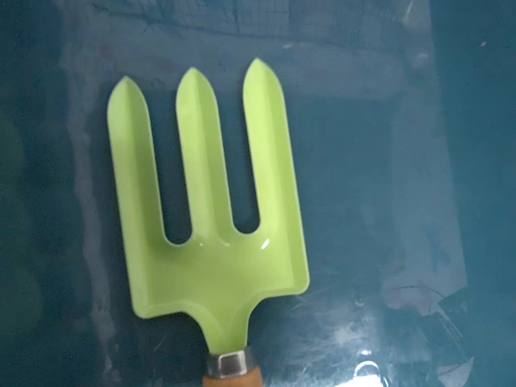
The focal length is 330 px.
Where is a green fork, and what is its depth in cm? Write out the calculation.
Position in the image: (209, 279)
Edges: (133, 307), (308, 283)
Span in the image = √((308 − 133)² + (307 − 283)²) = 177 px
True span ≈ 6.9 cm
Depth = focal length × true span ÷ span in the image = 330 × 6.9 ÷ 177 = 12.9 cm
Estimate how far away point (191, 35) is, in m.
0.134
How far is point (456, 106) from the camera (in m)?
0.149
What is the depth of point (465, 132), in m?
0.150
